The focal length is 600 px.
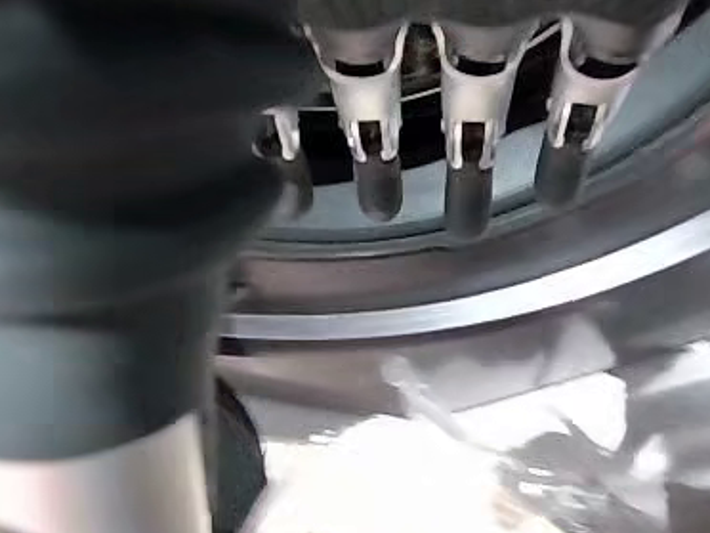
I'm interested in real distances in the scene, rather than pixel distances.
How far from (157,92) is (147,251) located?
0.55 inches

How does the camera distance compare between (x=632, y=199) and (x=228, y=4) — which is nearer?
(x=228, y=4)

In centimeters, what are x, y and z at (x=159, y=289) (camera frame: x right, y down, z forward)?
(-1.9, 0.2, 6.0)

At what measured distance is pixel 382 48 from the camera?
0.425 feet

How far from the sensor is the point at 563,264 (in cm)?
29.3

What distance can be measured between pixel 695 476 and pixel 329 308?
0.39 metres

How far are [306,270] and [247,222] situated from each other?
255 mm

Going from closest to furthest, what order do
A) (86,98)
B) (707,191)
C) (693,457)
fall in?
(86,98) → (707,191) → (693,457)

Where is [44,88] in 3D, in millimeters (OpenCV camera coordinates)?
(-22, -12, 48)

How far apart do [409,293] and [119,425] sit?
262mm

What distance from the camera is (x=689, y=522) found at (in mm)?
479

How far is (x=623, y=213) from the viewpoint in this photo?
0.27 meters

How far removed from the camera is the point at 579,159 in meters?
0.15

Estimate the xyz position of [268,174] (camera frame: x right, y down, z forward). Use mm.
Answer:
(-9, -9, 65)

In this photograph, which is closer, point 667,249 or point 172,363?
point 172,363

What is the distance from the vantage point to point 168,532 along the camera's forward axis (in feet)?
0.23

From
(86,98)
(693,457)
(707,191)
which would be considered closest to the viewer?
(86,98)

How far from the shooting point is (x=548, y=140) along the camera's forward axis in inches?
6.07

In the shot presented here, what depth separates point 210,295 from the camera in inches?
2.60

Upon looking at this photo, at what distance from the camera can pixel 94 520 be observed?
0.07 metres
